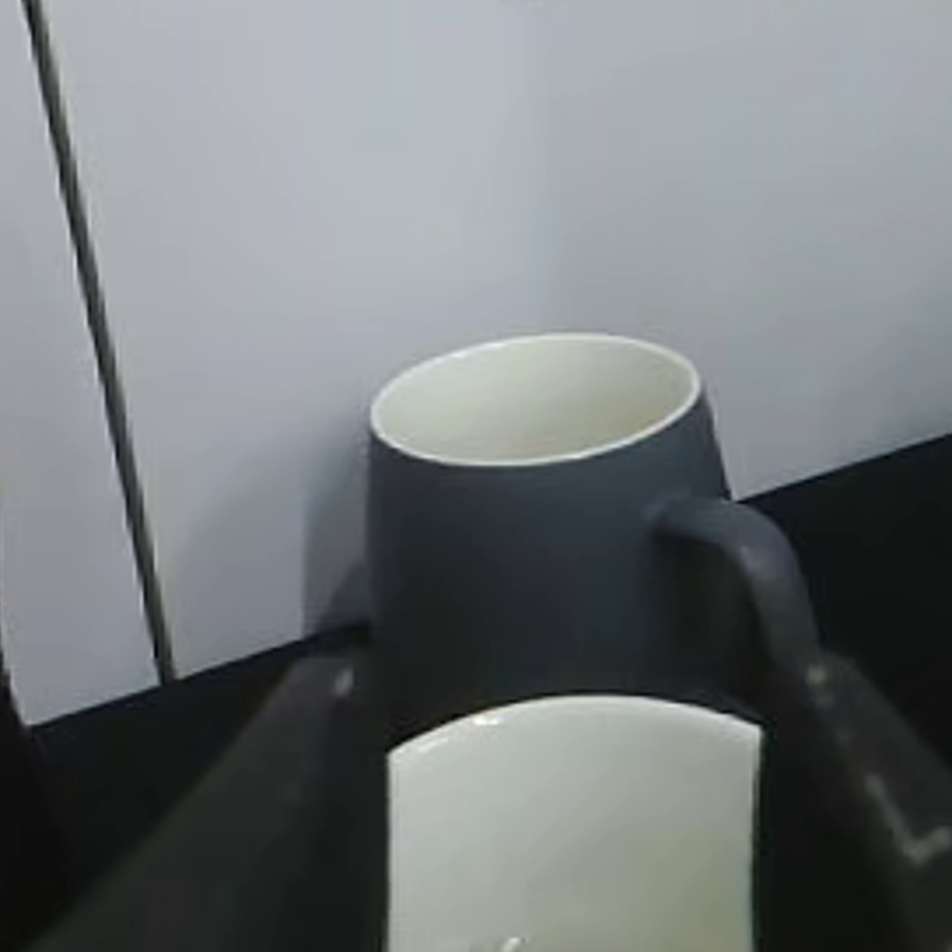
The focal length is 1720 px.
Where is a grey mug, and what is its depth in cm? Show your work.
Position in the image: (561, 537)
Edge pixels: (369, 543), (746, 510)
Apparent span = √((746 − 369)² + (543 − 510)²) = 378 px
Real span ≈ 8.7 cm
Distance = focal length × real span / apparent span = 1720 × 8.7 / 378 = 39.6 cm
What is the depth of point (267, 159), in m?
0.440
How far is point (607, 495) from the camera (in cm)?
37.2
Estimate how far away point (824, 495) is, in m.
0.528
